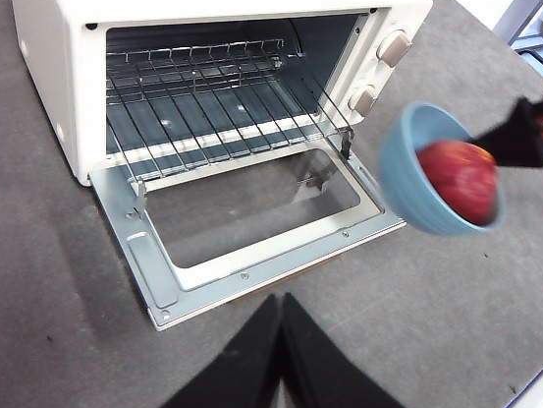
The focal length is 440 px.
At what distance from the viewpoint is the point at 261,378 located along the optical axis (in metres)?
0.09

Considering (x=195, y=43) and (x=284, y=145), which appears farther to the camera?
(x=195, y=43)

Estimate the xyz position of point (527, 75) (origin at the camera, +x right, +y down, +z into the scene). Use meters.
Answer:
(0.528, -0.266, 0.909)

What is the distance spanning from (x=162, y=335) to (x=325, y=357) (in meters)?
0.33

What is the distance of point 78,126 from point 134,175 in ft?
0.21

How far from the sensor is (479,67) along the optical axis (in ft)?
2.84

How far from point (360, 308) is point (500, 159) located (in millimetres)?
199

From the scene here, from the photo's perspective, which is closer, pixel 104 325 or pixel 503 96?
pixel 104 325

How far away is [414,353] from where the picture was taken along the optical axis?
1.466 ft

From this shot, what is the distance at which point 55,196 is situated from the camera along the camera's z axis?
1.426ft

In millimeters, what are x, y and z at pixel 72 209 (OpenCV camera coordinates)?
(-190, 6, 431)

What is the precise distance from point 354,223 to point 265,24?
0.963 ft

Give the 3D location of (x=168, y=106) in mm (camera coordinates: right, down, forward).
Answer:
(-122, -115, 529)

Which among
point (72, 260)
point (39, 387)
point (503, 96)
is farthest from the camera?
point (503, 96)

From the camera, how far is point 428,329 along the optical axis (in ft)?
1.54

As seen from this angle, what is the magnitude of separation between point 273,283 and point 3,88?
36.2 cm

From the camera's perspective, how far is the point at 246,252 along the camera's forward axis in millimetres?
414

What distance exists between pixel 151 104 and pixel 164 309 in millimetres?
261

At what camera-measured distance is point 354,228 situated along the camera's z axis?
18.60 inches

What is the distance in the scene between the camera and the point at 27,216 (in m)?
0.41

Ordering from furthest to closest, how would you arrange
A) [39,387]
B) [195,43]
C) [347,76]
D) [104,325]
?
[195,43] → [347,76] → [104,325] → [39,387]

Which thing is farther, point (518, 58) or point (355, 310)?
point (518, 58)

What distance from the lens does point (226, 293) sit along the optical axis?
38.3 centimetres
